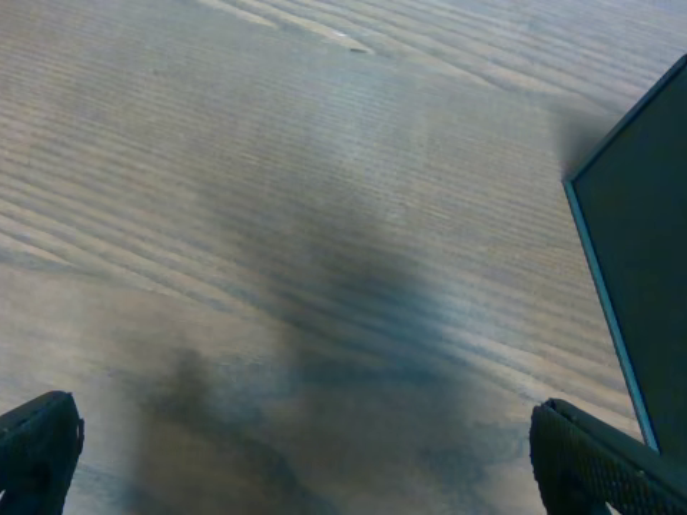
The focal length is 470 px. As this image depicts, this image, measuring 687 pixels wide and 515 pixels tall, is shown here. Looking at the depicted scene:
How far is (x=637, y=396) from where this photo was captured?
19.7 centimetres

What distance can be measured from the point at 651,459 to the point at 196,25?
0.939 ft

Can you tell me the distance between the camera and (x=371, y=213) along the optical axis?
0.222 m

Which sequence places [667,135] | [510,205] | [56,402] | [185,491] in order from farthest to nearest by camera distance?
1. [510,205]
2. [667,135]
3. [185,491]
4. [56,402]

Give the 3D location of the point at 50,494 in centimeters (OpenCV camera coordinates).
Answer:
(-5.4, 4.4, 8.2)

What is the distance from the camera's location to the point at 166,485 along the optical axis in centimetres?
15.4

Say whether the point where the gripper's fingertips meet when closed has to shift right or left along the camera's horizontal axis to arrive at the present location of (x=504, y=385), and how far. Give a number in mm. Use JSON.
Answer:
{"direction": "right", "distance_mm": 73}

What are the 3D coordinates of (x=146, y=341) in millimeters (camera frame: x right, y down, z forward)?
(-77, 33, 175)

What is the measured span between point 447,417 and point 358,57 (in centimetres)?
20.2

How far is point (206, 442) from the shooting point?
162 millimetres

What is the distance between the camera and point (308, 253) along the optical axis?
0.205 metres

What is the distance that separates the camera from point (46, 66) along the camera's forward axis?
232 millimetres

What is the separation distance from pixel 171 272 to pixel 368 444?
0.342 ft

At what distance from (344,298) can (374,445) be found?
5.9 centimetres

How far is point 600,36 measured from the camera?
0.322 metres

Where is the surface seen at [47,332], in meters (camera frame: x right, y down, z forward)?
(-0.114, 0.029, 0.170)

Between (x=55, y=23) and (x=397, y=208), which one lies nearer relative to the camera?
(x=397, y=208)

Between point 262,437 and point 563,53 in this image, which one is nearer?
point 262,437

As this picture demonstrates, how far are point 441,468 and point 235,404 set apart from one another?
0.260ft

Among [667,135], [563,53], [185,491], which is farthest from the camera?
[563,53]

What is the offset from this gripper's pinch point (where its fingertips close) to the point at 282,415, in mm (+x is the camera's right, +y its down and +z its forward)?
(-15, 25, 77)

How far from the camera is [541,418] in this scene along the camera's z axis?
0.096 meters

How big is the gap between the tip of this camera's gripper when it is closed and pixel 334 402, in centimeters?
8.5

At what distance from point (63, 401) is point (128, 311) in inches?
3.87

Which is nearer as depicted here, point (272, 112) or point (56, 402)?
point (56, 402)

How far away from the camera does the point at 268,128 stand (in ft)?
0.774

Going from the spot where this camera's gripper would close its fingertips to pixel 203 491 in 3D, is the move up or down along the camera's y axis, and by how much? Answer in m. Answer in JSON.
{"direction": "down", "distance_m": 0.046}
